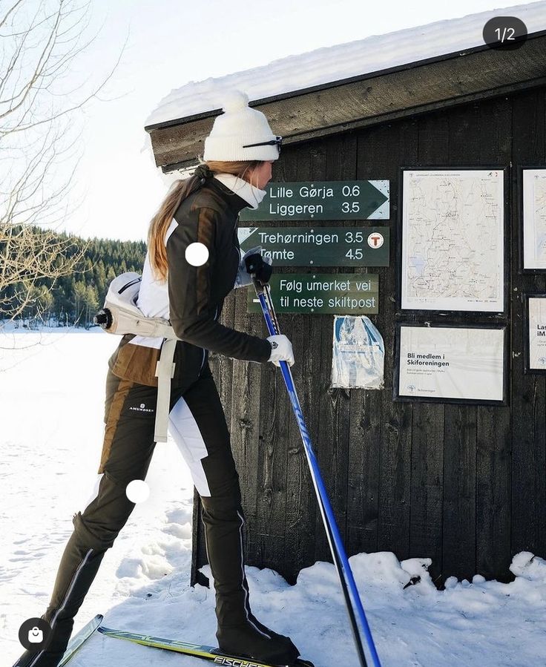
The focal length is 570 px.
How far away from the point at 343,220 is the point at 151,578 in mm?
2459

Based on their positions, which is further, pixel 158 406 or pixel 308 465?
pixel 308 465

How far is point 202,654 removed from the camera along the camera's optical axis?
238 centimetres

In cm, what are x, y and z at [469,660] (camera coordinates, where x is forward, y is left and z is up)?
(245, -85, -140)

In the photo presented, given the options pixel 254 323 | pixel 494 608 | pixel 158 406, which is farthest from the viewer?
pixel 254 323

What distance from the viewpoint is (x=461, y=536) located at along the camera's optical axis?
3154mm

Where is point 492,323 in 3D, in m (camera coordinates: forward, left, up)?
(3.17, -1.22, 0.05)

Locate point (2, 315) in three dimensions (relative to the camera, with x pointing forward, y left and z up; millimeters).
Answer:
(8125, 3856, 254)

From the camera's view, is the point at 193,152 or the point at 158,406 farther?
the point at 193,152

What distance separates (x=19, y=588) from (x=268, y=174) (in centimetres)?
262

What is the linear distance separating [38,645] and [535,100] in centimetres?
355

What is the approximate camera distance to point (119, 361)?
7.44ft

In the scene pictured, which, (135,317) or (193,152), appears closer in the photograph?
(135,317)

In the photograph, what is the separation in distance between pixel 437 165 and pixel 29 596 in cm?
325

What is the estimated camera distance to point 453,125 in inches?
127

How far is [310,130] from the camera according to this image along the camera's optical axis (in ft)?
10.5

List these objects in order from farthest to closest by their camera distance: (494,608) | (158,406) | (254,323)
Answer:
(254,323) > (494,608) > (158,406)

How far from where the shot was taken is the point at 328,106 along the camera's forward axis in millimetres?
3133

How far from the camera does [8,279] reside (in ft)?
22.4

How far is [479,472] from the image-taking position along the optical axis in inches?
125

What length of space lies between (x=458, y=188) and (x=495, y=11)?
0.91 meters

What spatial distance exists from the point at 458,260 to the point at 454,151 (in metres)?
0.62

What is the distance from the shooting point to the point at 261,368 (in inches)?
133
